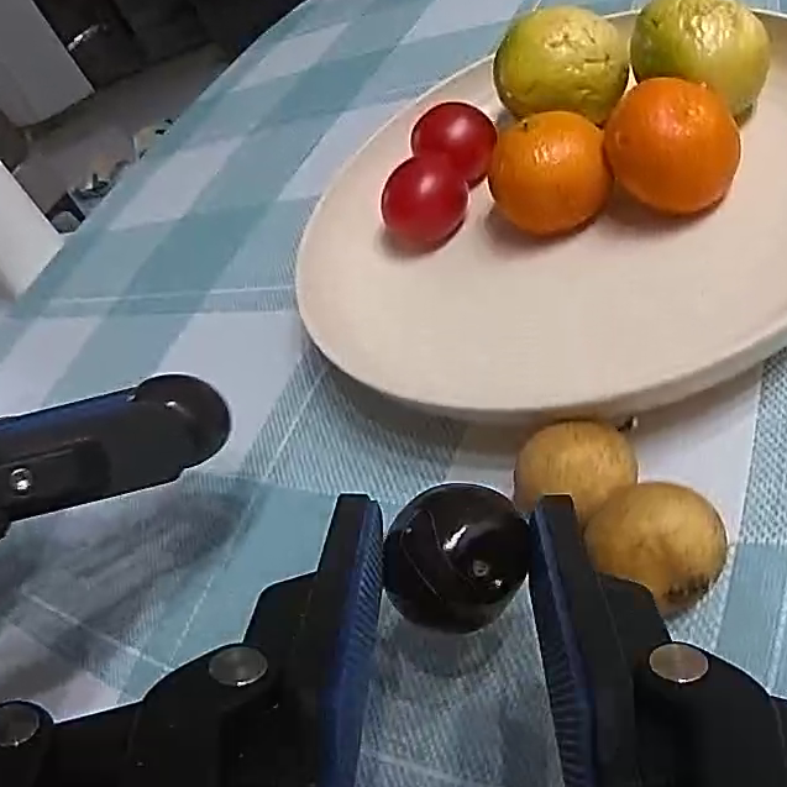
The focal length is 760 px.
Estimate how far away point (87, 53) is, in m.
2.536
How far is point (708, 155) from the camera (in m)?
0.199
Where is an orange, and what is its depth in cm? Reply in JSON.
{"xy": [673, 137], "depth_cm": 19.9}
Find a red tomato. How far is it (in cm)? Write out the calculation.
Position in the image: (426, 199)
Opposite edges: (388, 229), (458, 173)
Size in the image = √((458 - 388)² + (229 - 173)²) = 90 px
True size ≈ 3.0 cm
Depth = focal length × true size / size in the image = 760 × 3.0 / 90 = 25.3 cm
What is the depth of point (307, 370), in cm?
25.1
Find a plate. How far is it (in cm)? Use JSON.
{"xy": [639, 310], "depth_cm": 20.2}
